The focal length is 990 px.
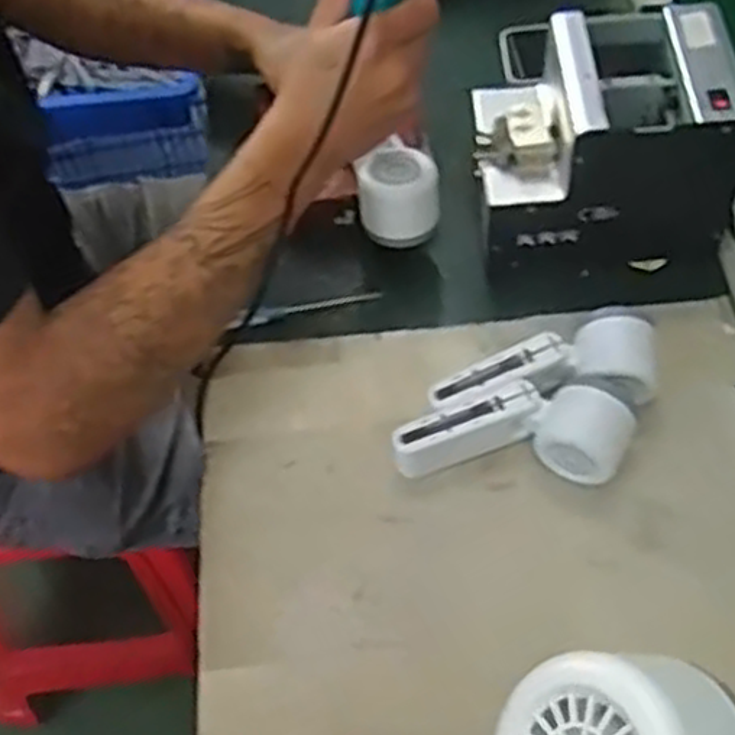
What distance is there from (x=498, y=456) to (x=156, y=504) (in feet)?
1.09

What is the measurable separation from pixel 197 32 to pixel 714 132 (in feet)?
1.45

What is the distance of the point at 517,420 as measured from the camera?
0.68m

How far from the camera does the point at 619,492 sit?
67.5cm

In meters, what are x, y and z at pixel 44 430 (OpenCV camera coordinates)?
(-0.191, 0.038, 0.601)

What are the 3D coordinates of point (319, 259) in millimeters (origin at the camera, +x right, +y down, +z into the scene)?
(-40, -89, 835)

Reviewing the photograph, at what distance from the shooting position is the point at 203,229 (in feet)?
2.12

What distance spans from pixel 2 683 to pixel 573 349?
0.92 m

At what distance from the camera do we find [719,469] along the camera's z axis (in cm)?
66.8

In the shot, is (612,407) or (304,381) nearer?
(612,407)

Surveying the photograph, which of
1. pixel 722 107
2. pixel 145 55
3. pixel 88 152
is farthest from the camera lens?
pixel 88 152

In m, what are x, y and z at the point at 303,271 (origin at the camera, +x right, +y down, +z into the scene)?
(-0.053, -0.079, 0.832)

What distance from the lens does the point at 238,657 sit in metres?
0.63

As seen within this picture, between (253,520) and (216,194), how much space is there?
0.22 meters

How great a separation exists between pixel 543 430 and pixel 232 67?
0.43 meters

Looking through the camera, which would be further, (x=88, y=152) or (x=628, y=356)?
(x=88, y=152)

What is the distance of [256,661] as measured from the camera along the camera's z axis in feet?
2.05

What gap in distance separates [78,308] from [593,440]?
13.25 inches

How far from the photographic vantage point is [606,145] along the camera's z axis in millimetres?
674

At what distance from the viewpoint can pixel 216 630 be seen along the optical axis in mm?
638

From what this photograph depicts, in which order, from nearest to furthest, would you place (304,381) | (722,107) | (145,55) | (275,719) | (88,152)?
(275,719) → (722,107) → (304,381) → (145,55) → (88,152)

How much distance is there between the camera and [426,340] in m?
0.74

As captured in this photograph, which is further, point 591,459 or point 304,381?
point 304,381
